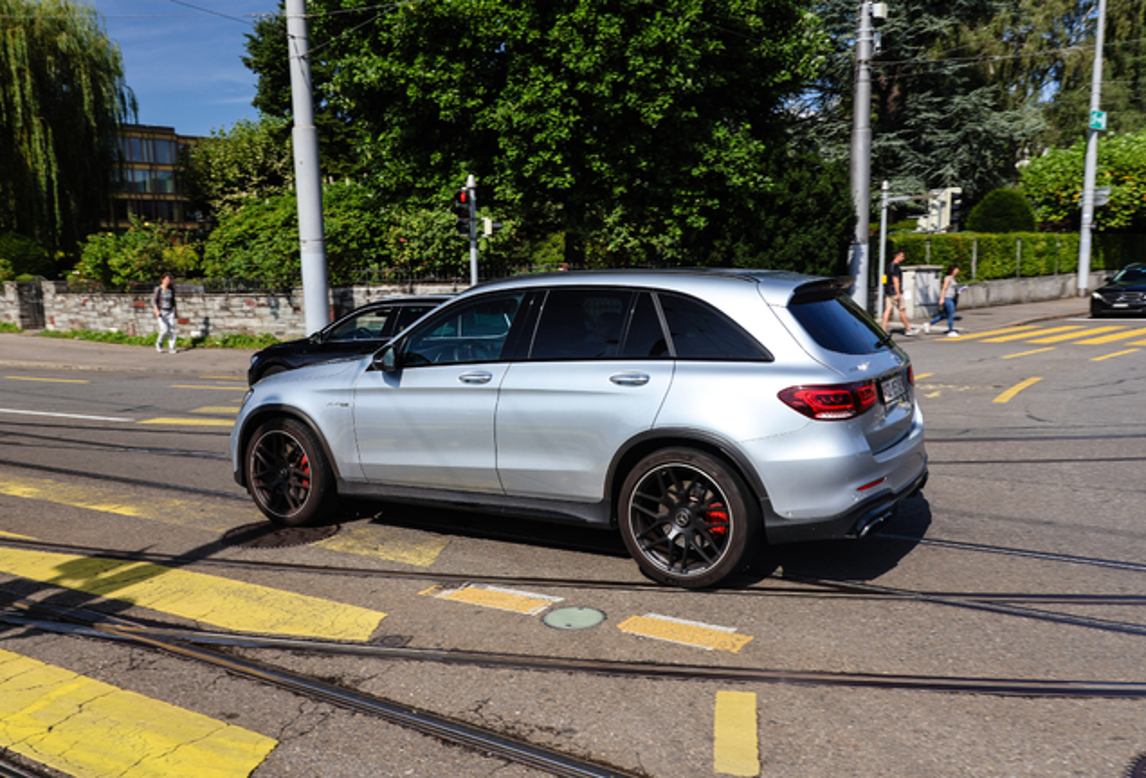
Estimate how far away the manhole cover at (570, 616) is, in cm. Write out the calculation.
Edge pixels: (542, 618), (604, 618)
Actual size ≈ 31.5 cm
Apparent size = 604 - 542 = 62 px
Focal length ≈ 900 px
Depth = focal length * actual size / apparent size = 900 * 31.5 / 62 = 457.3 cm
